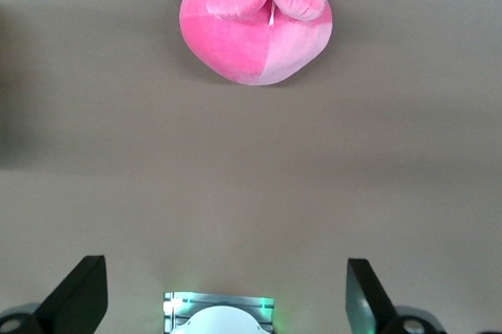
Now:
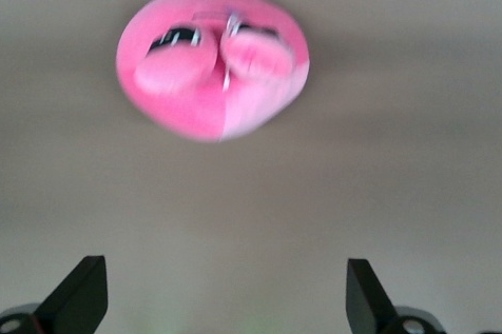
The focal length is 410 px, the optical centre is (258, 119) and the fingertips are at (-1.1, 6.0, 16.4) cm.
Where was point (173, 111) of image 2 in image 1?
[226, 44]
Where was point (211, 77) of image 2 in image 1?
[260, 14]
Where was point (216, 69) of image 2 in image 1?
[264, 8]
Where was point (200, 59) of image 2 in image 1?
out of view
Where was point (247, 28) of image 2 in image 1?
out of view
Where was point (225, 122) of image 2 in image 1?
[267, 57]
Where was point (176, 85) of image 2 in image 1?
[239, 10]
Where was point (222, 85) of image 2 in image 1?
[268, 22]
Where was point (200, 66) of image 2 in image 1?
out of view
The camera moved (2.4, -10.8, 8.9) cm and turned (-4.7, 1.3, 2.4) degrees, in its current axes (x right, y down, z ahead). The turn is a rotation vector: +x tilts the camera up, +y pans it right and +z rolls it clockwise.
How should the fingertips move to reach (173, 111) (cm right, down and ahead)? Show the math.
Same point in image 1: (226, 44)
Lens distortion: small
Corrected for the turn = (226, 44) rotated by (4.7, -1.3, -2.4) degrees = (212, 10)
Parallax in y = 10 − 111 = -101 px
Pixels from centre = 10 − 119 = -109 px
Depth = (focal length × move down − pixels from centre × move ahead) ÷ parallax = (410 × (-10.8) − (-109) × 8.9) ÷ (-101) = (-4428 − (-970.1)) ÷ (-101) = -3457.9 ÷ (-101) = 34.2 cm
Right of the camera = (x − centre x) × depth ÷ focal length = (173 − 258) × 34.2 ÷ 410 = -7.1 cm
Down from the camera = (y − centre y) × depth ÷ focal length = (111 − 119) × 34.2 ÷ 410 = -0.7 cm
From the fingertips = (right, down, depth) − fingertips = (-7.1, -0.7, 34.2) − (-1.1, 6.0, 16.4) = (-6.0, -6.7, 17.8) cm
Between the fingers? no
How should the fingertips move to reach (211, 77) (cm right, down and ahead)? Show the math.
Same point in image 1: (260, 14)
Lens distortion: small
Corrected for the turn = (260, 14) rotated by (4.7, -1.3, -2.4) degrees = (245, -23)
Parallax in y = -23 − 77 = -100 px
Pixels from centre = -23 − 119 = -142 px
Depth = (focal length × move down − pixels from centre × move ahead) ÷ parallax = (410 × (-10.8) − (-142) × 8.9) ÷ (-100) = (-4428 − (-1263.8)) ÷ (-100) = -3164.2 ÷ (-100) = 31.6 cm
Right of the camera = (x − centre x) × depth ÷ focal length = (211 − 258) × 31.6 ÷ 410 = -3.6 cm
Down from the camera = (y − centre y) × depth ÷ focal length = (77 − 119) × 31.6 ÷ 410 = -3.2 cm
From the fingertips = (right, down, depth) − fingertips = (-3.6, -3.2, 31.6) − (-1.1, 6.0, 16.4) = (-2.5, -9.2, 15.2) cm
Between the fingers? no
